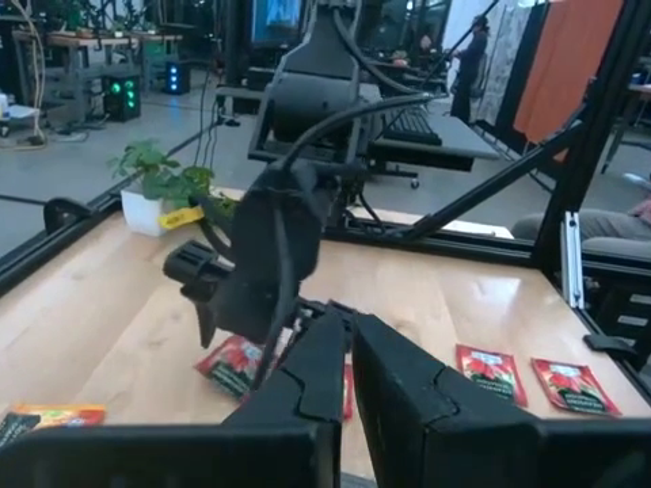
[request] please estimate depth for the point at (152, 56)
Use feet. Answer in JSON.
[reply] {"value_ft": 17.0}
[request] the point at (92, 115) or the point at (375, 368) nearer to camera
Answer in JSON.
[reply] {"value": "point at (375, 368)"}
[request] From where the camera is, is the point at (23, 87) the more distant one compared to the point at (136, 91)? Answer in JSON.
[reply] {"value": false}
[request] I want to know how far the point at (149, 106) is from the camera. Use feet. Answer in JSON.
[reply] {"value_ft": 17.3}
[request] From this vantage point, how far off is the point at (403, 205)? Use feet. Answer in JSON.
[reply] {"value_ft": 11.5}
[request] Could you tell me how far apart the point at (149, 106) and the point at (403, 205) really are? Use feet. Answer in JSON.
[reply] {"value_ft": 11.7}
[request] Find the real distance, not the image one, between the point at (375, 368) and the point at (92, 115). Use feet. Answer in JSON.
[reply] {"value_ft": 18.4}
